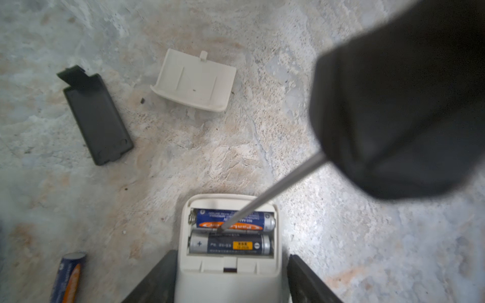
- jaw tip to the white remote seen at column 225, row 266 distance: 1.2 cm
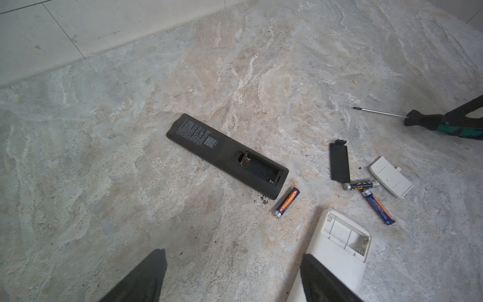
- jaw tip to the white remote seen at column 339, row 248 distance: 14.9 cm
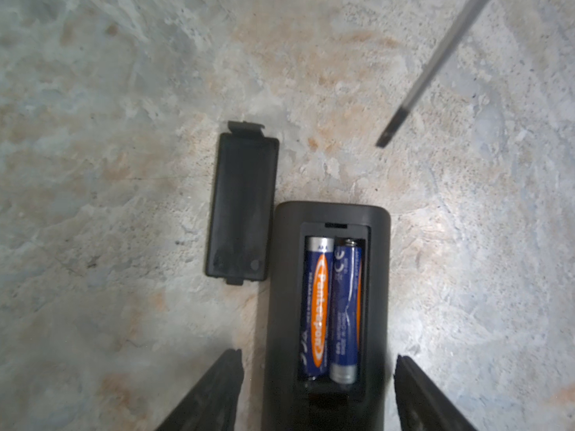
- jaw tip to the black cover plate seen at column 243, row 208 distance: 6.0 cm
